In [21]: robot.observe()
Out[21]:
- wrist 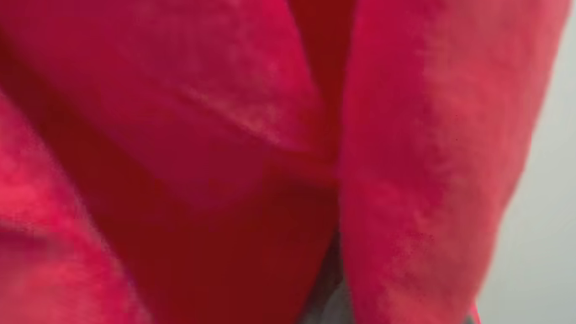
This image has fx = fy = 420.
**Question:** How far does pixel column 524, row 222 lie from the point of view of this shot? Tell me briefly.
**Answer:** 51.3 cm, roughly.

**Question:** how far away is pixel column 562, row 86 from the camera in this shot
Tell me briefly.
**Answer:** About 45.2 cm from the camera.

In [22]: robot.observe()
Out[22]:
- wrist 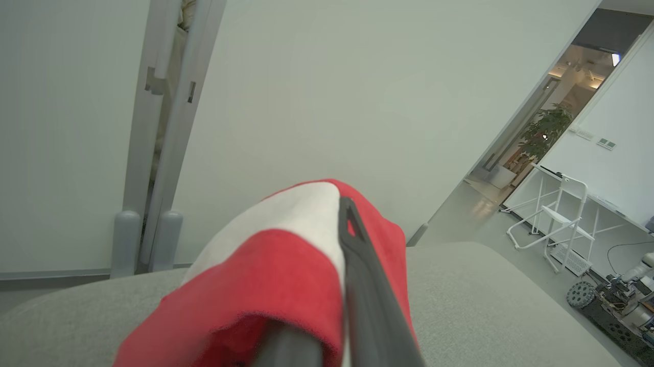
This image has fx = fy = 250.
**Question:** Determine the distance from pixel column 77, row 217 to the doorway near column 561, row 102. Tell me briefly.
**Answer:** Around 463.5 cm, point to point.

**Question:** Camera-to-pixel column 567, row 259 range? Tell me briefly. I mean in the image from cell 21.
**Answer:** 48.7 cm or so.

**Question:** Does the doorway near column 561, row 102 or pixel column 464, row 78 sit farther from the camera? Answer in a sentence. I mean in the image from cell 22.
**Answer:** That's the doorway near column 561, row 102.

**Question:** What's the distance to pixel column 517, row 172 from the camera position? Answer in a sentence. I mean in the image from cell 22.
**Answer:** I'd estimate 343.4 cm.

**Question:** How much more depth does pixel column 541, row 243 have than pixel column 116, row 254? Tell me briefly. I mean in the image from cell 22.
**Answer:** Roughly 186.6 cm.

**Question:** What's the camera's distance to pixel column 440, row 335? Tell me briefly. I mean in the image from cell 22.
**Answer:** Around 37.1 cm.

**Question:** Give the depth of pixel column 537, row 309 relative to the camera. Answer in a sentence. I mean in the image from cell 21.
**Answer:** It's 52.3 cm away.

